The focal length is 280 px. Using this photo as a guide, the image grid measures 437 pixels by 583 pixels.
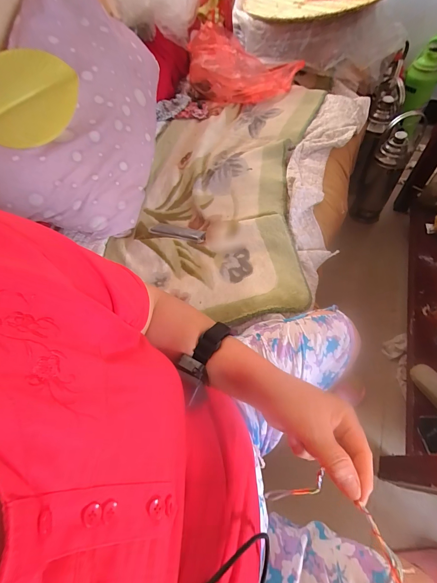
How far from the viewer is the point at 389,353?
85.6 centimetres

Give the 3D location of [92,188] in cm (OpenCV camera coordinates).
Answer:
(-29.4, -24.5, 65.9)

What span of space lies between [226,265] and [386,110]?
942mm

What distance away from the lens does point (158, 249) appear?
0.681 metres

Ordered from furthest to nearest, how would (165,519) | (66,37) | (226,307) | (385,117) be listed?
(385,117) → (66,37) → (226,307) → (165,519)

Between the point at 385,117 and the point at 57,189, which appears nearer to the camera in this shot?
the point at 57,189

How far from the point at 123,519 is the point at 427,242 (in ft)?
3.832

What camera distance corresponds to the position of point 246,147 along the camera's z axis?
2.635 feet

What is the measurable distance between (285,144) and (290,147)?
19 millimetres

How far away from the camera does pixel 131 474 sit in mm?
228

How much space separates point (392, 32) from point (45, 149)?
4.114 feet

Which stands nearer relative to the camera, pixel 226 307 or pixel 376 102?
pixel 226 307

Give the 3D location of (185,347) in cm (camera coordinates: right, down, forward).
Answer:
(-3.9, 6.8, 34.6)

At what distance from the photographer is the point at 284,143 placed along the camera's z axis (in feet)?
2.437

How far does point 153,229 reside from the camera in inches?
29.05

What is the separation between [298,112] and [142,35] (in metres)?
0.569

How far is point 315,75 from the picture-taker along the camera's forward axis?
3.211 ft

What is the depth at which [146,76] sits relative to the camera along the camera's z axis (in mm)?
800

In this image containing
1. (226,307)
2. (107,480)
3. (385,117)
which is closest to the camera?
(107,480)

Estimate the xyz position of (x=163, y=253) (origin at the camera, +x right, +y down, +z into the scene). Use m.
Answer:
(-0.131, -0.094, 0.675)

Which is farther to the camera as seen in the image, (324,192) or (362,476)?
(324,192)

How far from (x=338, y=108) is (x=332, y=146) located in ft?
0.635

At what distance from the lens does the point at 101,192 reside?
2.202 ft
